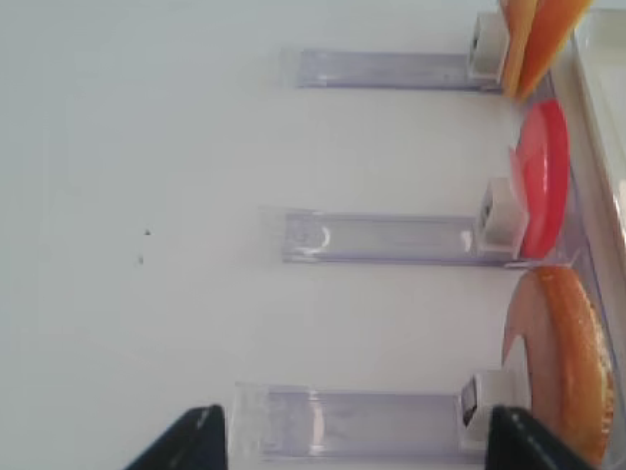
Move the end effector until it points at the tomato slice at pixel [542, 152] — how far in each direction, sideways and vertical? A rough figure will do.
right: 0.09 meters; up: 0.00 meters

Tell me whether the jaws would still fall short of the tomato slice at pixel [542, 152] once pushed 0.6 meters along their axis. (Y/N)
N

